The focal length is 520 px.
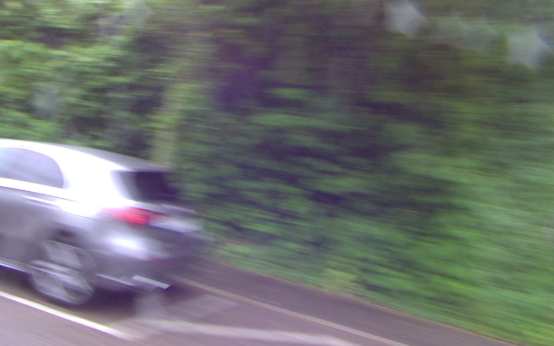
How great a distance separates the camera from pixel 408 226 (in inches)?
315

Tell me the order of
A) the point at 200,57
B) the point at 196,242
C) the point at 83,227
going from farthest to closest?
the point at 200,57
the point at 196,242
the point at 83,227

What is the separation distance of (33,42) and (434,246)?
28.5 ft

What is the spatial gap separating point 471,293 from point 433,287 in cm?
46

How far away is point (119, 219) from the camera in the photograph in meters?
4.58

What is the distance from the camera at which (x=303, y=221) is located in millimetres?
9239

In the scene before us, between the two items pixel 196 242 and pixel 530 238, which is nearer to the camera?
pixel 196 242

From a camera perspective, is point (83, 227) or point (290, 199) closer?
point (83, 227)

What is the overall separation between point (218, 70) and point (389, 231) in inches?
136

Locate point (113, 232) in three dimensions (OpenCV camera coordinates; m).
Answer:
(-1.47, 0.52, 4.57)

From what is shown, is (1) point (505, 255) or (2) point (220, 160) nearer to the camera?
(1) point (505, 255)

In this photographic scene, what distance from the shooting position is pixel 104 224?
4.58 m

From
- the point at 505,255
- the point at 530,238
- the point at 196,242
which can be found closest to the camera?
the point at 196,242

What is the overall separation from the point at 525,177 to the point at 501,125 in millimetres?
1182

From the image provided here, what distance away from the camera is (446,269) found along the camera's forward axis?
6.83m

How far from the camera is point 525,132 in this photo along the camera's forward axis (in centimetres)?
801

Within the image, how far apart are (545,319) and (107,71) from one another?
7.84 m

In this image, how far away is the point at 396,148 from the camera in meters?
7.80

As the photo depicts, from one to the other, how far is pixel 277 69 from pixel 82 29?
4.61m

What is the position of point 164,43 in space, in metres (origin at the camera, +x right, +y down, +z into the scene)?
(-2.11, -2.33, 9.53)

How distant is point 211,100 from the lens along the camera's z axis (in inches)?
349

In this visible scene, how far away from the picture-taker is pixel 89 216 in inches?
181

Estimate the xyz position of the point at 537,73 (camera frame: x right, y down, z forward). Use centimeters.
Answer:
(372, -138, 785)
